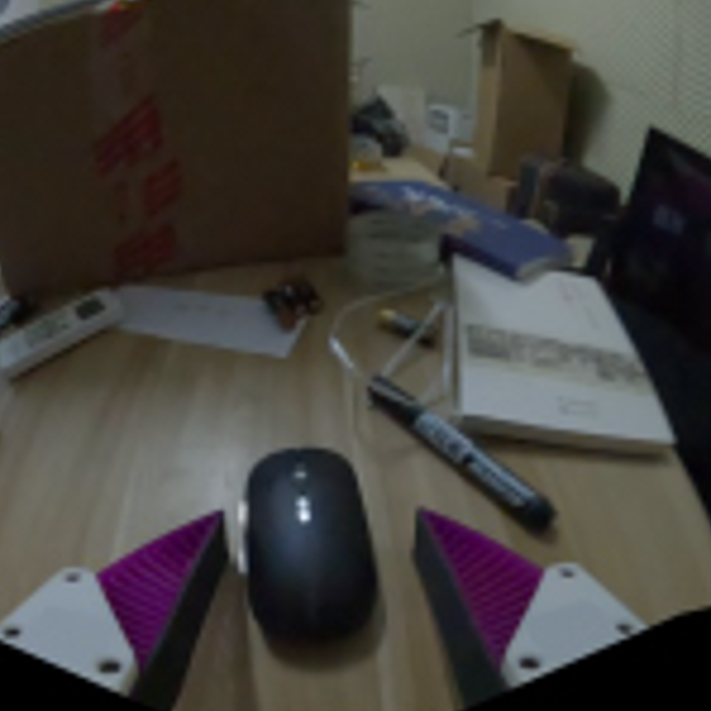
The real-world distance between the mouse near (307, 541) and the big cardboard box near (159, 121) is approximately three hundred fifty-seven millimetres.
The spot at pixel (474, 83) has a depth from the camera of two thousand eight hundred forty-eight millimetres.
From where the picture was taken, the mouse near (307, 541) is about one hundred fifty-nine millimetres away.
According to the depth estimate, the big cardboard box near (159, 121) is three hundred two millimetres from the camera.
